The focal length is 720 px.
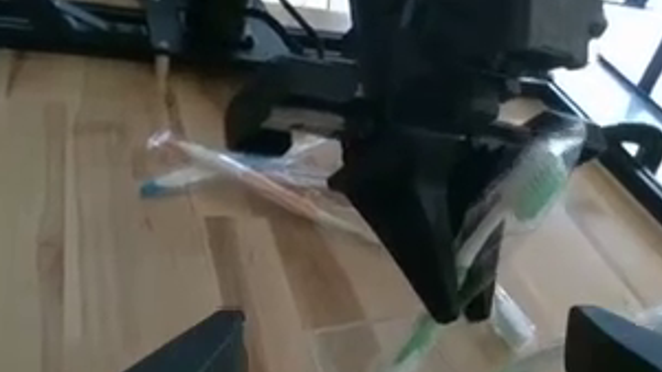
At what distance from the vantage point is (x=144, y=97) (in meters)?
0.598

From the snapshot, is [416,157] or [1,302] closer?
[416,157]

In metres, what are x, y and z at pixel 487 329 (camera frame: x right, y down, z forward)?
(0.103, 0.094, 0.460)

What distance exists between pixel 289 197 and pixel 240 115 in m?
0.238

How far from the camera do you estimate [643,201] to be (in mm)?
653

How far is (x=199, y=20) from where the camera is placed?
65.3 centimetres

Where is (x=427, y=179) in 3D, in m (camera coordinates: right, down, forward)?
(0.040, -0.003, 0.293)

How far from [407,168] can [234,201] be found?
240 millimetres

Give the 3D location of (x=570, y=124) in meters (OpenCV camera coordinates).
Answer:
(0.116, -0.030, 0.341)

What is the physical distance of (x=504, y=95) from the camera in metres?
0.316

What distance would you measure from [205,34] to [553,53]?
0.439m

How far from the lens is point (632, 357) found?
84mm

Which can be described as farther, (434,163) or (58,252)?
(58,252)

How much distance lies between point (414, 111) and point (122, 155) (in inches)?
11.66

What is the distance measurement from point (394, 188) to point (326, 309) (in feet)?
0.534

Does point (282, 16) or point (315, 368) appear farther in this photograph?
point (282, 16)

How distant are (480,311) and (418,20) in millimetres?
125

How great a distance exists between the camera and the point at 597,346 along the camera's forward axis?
0.305 ft

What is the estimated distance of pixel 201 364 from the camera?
0.084m

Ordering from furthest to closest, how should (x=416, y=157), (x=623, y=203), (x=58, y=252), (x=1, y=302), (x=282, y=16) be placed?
(x=282, y=16) → (x=623, y=203) → (x=58, y=252) → (x=1, y=302) → (x=416, y=157)

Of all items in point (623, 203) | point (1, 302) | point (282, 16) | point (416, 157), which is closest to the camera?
point (416, 157)

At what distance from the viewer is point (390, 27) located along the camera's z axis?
0.313m

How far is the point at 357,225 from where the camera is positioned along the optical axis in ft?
1.683
